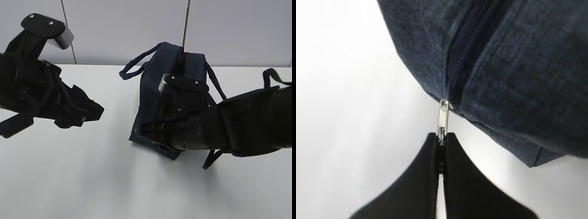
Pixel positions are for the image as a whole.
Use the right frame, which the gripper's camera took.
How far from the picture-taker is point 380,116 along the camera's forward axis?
0.259 meters

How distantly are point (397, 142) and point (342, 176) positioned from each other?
84 mm

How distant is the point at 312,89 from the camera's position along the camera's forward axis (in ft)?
1.022

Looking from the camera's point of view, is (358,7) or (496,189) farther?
(358,7)

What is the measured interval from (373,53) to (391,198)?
245mm

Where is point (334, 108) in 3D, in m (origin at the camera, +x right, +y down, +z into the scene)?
(-0.138, 0.010, 0.289)

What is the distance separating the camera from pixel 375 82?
10.71 inches

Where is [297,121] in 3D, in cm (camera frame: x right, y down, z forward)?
(-20.1, 2.9, 31.1)

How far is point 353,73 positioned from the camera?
28.8cm

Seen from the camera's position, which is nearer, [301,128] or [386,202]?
[386,202]

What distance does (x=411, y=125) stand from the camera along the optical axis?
24.2 cm

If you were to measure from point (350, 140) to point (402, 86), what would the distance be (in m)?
0.092

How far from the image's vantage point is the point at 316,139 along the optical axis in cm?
29.0

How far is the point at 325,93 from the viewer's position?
300 mm

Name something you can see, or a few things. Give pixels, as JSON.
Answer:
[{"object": "bag", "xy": [515, 68]}]

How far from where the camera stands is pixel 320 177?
27.9 centimetres

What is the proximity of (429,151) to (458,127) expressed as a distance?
126 mm

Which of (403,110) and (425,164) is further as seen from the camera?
(403,110)
